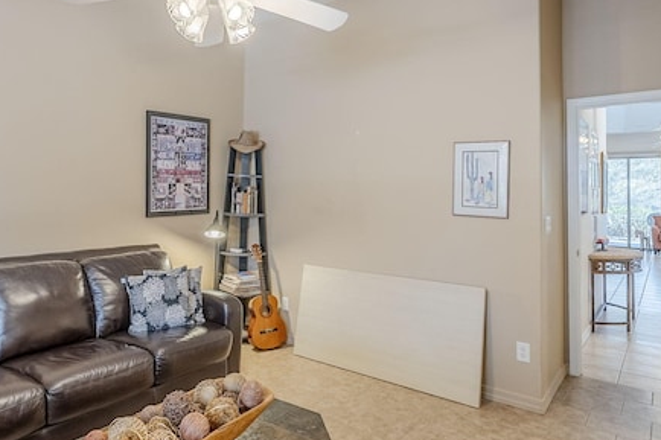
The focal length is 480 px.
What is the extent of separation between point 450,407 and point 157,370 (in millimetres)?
1842

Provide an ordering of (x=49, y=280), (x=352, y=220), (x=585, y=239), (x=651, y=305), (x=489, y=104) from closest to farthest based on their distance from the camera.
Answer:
(x=49, y=280) → (x=489, y=104) → (x=352, y=220) → (x=585, y=239) → (x=651, y=305)

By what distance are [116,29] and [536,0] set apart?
286 centimetres

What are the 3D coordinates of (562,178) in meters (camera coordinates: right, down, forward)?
(1.72, -0.31, 3.79)

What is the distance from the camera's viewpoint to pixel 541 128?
3.13 metres

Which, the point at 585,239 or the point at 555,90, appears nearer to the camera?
the point at 555,90

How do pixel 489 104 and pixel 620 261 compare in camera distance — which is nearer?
pixel 489 104

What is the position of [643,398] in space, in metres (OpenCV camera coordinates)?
(2.04, 1.17, 3.43)

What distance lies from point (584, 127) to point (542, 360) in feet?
7.08

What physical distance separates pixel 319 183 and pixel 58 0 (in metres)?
2.32

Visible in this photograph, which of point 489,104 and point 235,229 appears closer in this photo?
point 489,104

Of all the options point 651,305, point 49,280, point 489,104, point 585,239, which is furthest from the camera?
point 651,305

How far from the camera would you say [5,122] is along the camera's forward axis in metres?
2.79

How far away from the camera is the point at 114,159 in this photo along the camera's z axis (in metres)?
3.42

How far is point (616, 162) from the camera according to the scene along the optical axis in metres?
11.9

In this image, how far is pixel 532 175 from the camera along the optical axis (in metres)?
3.14

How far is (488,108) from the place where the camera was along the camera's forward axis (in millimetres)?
3265

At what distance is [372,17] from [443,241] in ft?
5.89

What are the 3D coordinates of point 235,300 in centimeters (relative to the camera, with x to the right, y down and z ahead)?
(-66, 55, 325)

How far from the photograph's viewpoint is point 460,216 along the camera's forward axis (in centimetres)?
340

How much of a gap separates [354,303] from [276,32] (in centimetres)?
247

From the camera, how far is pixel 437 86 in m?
3.44

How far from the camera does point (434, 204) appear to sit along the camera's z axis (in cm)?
350
